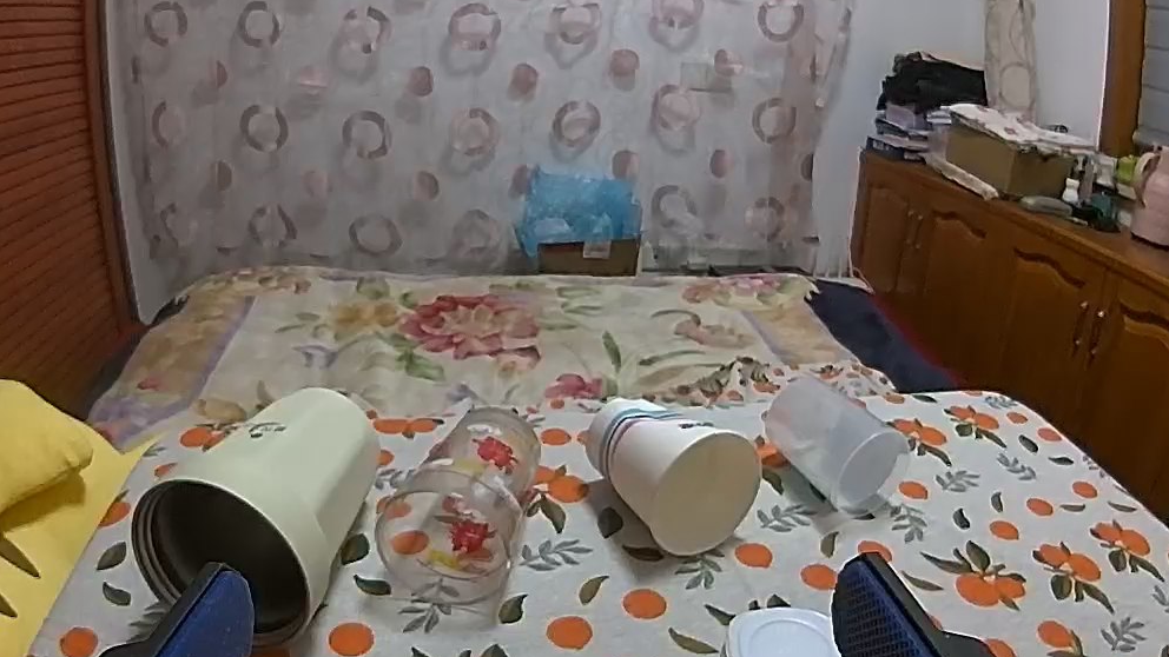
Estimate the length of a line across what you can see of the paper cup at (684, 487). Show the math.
Physical size ≈ 9.8 cm
Edges: (587, 453), (750, 511)
Size in pixels = √((750 − 587)² + (511 − 453)²) = 173 px
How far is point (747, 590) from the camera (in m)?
0.346
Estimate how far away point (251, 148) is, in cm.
207.6
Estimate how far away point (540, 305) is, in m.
1.463
